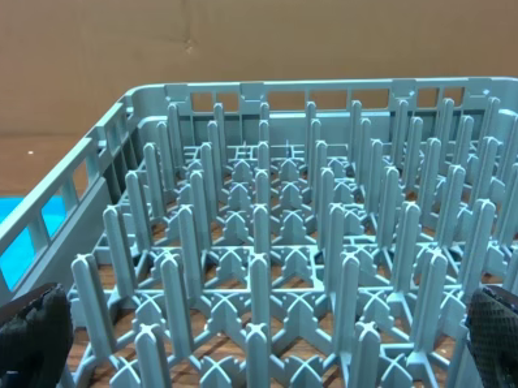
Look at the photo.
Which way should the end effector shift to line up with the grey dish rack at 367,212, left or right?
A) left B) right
B
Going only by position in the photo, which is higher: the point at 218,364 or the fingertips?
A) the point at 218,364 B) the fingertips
B
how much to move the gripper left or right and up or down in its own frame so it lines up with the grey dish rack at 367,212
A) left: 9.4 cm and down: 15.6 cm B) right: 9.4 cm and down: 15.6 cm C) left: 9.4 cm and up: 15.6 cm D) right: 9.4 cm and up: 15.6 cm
B
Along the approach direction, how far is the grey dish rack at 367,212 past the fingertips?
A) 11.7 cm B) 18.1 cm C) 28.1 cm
C
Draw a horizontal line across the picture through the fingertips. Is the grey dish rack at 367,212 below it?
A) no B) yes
A
